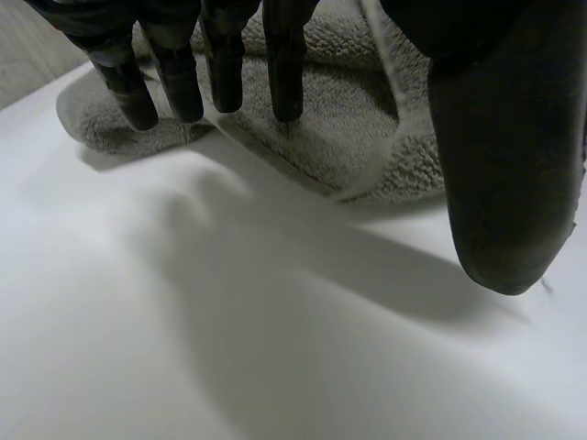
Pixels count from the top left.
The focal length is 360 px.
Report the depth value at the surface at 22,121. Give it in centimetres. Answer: 44.2 cm
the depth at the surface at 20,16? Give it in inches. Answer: 19.6 in
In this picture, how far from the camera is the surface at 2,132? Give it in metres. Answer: 0.430 m
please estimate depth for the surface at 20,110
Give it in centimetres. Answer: 47.9 cm
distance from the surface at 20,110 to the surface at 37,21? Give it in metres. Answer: 0.141 m
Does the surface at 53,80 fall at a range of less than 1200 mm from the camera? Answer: Yep
